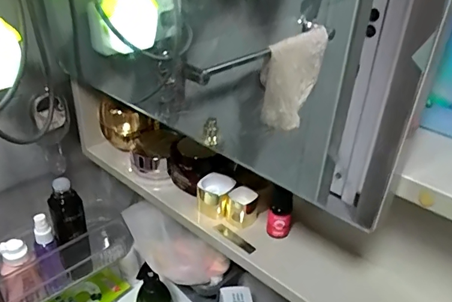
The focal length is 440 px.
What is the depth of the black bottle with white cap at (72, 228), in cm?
59.6
